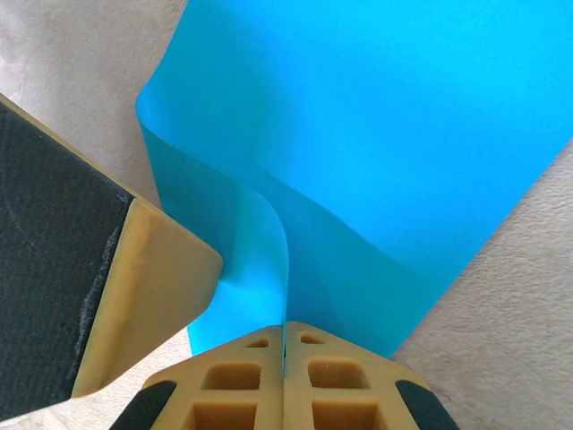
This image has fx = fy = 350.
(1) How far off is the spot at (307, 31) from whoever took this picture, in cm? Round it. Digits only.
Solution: 8
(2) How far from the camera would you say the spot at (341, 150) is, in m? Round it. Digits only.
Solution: 0.08
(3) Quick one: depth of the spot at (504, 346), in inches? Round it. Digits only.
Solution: 3
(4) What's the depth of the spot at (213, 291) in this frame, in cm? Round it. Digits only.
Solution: 9
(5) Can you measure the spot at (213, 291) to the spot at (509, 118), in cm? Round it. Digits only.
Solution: 8
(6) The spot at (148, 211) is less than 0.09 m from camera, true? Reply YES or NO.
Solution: YES.
